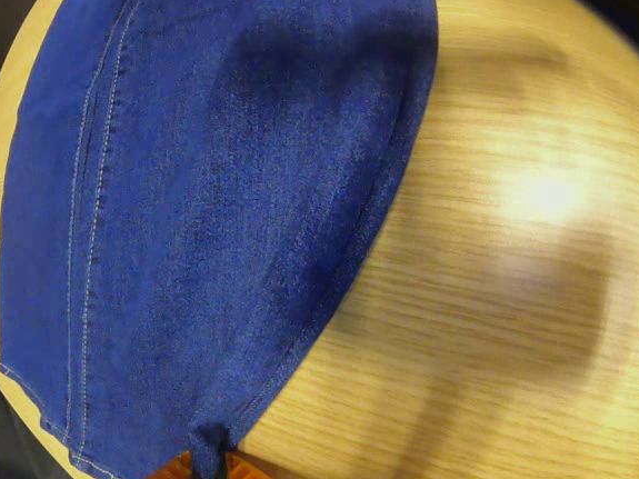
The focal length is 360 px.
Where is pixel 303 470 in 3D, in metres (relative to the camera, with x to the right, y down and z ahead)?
(0.001, 0.095, 0.106)

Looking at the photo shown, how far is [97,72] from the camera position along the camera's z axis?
159 mm

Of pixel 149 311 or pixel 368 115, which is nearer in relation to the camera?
pixel 368 115

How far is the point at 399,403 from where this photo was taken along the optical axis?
0.096 m

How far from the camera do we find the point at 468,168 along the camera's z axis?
92 millimetres

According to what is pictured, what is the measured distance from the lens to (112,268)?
0.487 feet

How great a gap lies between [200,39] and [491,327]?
0.157m

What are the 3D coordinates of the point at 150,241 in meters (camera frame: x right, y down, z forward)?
(-0.069, -0.001, 0.136)

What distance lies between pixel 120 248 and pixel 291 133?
0.100m

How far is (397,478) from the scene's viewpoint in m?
0.092

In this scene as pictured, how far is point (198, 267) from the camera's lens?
0.124 m

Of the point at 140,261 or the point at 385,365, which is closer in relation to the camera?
the point at 385,365

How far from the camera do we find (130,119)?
0.146 metres

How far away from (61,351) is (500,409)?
9.65 inches

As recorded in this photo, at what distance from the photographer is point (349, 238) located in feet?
0.348

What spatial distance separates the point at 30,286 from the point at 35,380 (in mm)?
98

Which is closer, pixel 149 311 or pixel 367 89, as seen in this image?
pixel 367 89

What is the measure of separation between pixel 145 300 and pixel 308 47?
0.131m

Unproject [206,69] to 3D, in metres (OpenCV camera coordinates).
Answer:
(-0.038, -0.080, 0.124)

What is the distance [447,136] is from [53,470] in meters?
0.652

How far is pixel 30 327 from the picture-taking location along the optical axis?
0.203 meters
